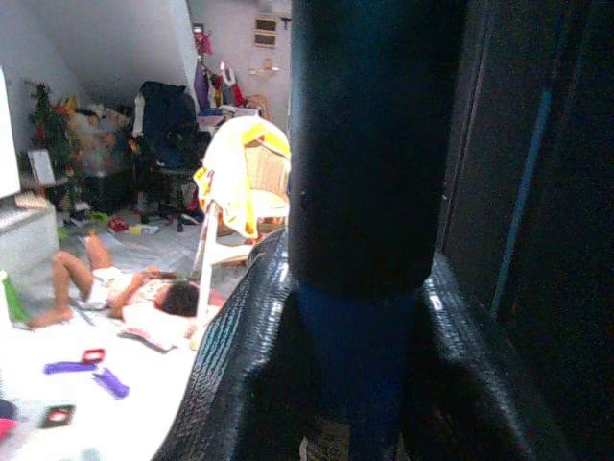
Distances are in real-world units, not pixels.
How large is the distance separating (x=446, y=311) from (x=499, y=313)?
540mm

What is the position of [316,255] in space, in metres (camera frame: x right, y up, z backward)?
(0.001, -0.004, -0.058)

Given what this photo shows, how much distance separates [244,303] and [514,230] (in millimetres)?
511

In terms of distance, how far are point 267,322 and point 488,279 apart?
1.723 ft

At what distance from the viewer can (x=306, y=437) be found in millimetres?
71

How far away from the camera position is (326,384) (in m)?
0.065

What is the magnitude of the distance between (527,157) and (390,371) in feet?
1.595

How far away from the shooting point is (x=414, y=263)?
0.189 ft

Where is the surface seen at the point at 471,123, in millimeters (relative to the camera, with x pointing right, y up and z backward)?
(192, 121, -460)

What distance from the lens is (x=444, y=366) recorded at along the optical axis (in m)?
0.057

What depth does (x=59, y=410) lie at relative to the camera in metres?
1.154

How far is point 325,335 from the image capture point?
6.1 cm

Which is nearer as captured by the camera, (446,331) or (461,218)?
(446,331)

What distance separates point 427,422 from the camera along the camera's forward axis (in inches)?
2.35

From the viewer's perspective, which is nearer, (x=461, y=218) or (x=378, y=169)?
(x=378, y=169)

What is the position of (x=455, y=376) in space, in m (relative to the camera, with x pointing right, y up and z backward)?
(0.021, -0.022, -0.056)

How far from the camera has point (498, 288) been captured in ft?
1.718

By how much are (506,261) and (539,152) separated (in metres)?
0.144

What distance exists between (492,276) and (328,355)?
518mm

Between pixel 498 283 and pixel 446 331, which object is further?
pixel 498 283

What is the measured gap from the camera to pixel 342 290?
0.057 m
